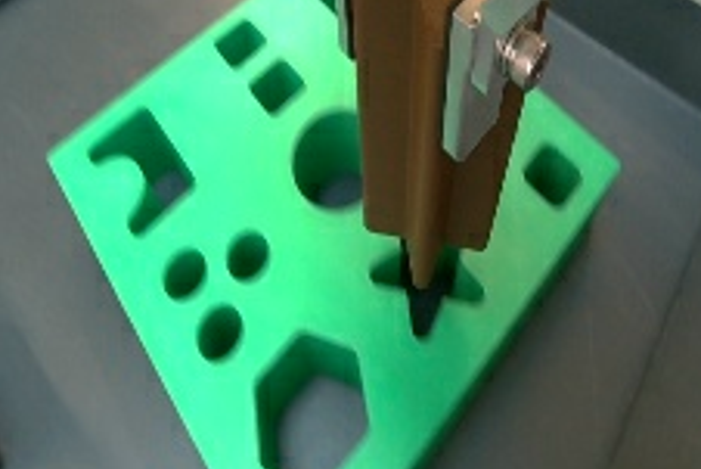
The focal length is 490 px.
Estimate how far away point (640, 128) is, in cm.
34.2
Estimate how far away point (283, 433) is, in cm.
25.7
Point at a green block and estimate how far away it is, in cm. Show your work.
Pixel: (200, 194)
Endpoints: (101, 115), (473, 384)
Size in the image = √((473 − 101)² + (384 − 115)²) = 459 px
True size ≈ 24.1 cm
Depth = focal length × true size ÷ size in the image = 490 × 24.1 ÷ 459 = 25.7 cm
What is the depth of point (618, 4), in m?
0.352
